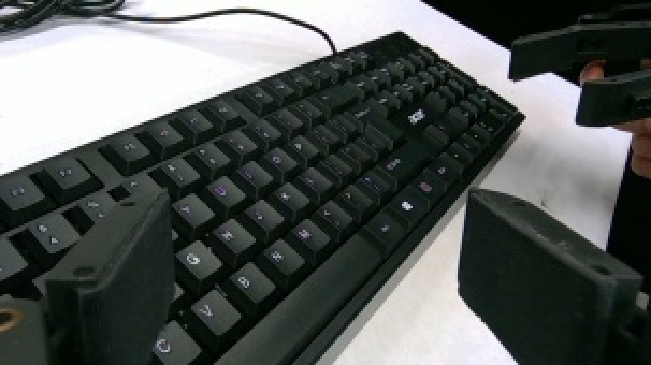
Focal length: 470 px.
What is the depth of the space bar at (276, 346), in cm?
15.7
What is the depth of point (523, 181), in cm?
32.5
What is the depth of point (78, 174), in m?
0.179
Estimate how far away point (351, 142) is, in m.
0.262
